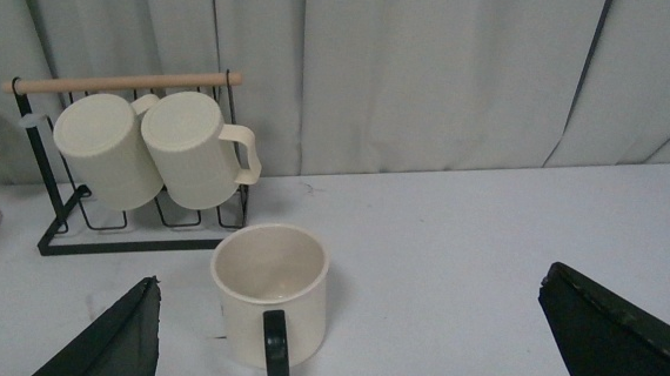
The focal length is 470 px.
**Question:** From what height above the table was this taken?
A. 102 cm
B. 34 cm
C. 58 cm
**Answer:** B. 34 cm

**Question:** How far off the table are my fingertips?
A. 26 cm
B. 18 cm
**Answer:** A. 26 cm

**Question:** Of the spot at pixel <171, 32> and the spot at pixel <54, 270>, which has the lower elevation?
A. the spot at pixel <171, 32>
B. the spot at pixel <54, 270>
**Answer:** B. the spot at pixel <54, 270>

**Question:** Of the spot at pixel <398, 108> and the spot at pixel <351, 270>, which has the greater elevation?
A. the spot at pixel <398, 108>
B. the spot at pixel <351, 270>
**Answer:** A. the spot at pixel <398, 108>

